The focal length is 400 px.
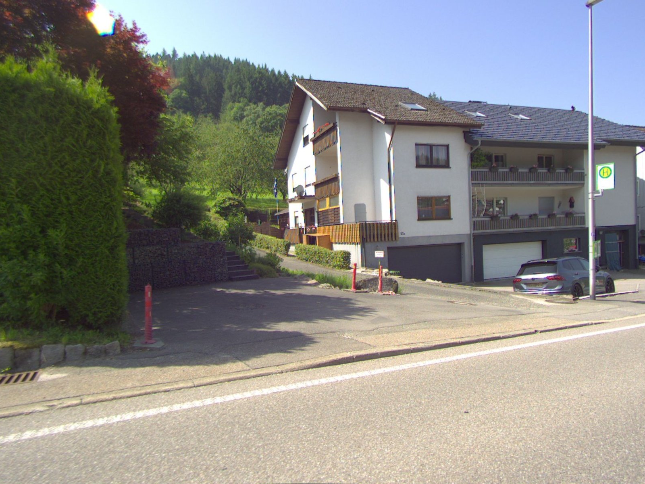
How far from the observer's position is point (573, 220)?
2624 centimetres

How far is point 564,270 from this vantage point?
13261 mm

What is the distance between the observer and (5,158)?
4.89 meters

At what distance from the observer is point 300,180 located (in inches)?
1131

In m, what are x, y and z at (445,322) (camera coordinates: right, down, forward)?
(2.18, 1.38, 7.13)

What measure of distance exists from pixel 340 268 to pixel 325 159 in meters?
9.90

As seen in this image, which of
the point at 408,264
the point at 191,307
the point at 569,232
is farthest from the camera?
the point at 569,232

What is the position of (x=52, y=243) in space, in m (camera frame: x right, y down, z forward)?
(-3.57, 0.02, 5.13)

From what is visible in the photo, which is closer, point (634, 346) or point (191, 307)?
point (634, 346)

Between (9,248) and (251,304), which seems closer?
(9,248)

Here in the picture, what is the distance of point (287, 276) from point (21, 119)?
961 cm

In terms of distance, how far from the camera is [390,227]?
21.2 meters

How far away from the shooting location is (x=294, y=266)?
18.1 m

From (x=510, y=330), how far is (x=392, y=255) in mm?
14864

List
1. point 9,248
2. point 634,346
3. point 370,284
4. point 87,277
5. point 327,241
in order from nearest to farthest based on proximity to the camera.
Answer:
1. point 9,248
2. point 87,277
3. point 634,346
4. point 370,284
5. point 327,241

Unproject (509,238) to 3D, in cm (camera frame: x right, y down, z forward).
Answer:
(1142, -19, 2468)

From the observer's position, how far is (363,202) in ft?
75.4

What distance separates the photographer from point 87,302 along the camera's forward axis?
18.0ft

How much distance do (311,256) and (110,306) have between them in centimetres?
1625

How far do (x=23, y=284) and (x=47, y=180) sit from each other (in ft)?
4.46

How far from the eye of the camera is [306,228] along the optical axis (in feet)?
85.2

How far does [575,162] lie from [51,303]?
29875 millimetres

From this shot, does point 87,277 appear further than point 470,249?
No
